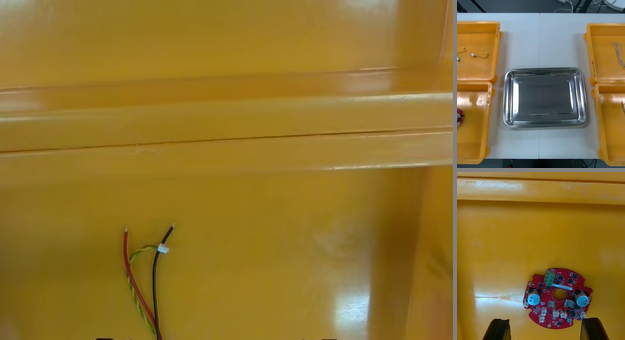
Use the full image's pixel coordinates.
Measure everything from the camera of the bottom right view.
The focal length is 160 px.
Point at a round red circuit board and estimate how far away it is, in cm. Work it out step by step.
Location: (557, 298)
Opposite edges: (526, 288), (587, 308)
Span in the image = √((587 - 526)² + (308 - 288)²) = 64 px
Physical span ≈ 9.1 cm
Distance = focal length · physical span / span in the image = 160 · 9.1 / 64 = 22.8 cm
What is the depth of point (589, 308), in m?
0.24
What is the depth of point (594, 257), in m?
0.21
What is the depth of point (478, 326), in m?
0.24
